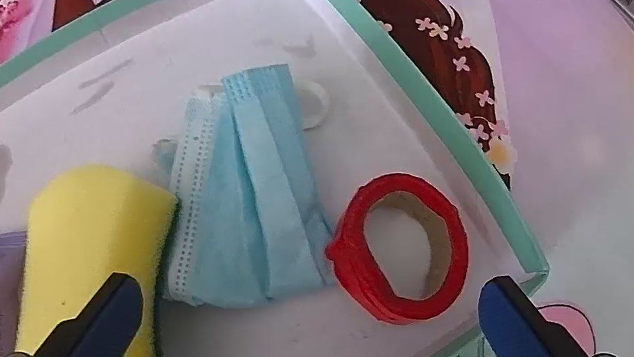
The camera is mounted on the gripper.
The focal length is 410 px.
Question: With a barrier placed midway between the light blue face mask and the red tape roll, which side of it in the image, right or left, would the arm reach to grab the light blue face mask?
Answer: Left.

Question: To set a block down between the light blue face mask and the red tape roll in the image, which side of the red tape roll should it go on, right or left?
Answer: Left.

